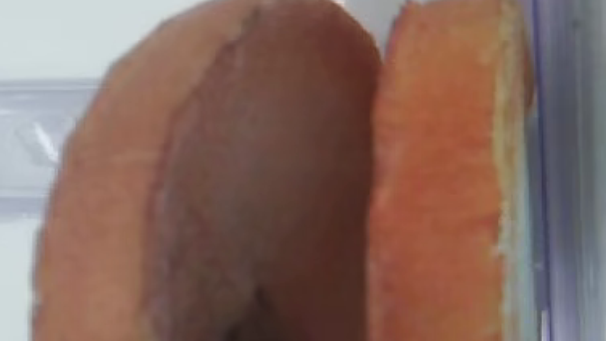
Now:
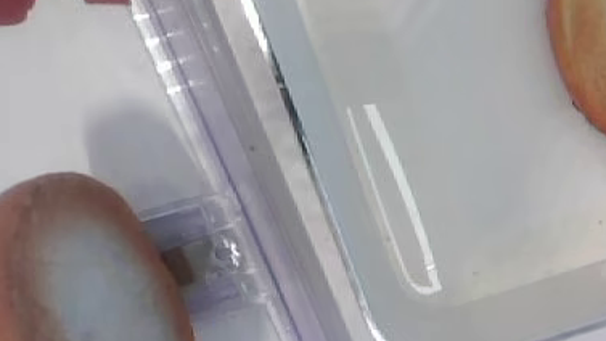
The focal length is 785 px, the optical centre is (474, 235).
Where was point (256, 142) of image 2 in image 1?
[582, 17]
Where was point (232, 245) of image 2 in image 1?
hidden
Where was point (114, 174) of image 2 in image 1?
[374, 8]
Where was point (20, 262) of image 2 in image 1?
[190, 138]
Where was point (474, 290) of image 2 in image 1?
out of view
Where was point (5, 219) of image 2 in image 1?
[191, 52]
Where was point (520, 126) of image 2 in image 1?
out of view
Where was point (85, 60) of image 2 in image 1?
out of view
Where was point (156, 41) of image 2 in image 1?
out of view
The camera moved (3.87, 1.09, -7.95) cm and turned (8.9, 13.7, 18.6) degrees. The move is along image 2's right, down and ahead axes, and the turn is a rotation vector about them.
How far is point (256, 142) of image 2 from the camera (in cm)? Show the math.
In image 1: (582, 17)
Lens distortion: small
Without the rotation = (582, 17) rotated by (-8.9, -13.7, -18.6) degrees = (342, 149)
Shift in x = 342 - 256 = 86 px
Pixels from centre = 342 - 474 = -132 px
Depth = (focal length × move right - pixels from centre × move ahead) / shift = (785 × 3.87 - (-132) × (-7.95)) / 86 = (3037.95 - 1049.4) / 86 = 1988.55 / 86 = 23.1 cm
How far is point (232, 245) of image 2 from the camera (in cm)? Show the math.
In image 1: hidden, so can't triangulate
Depth ≈ 24.4 cm
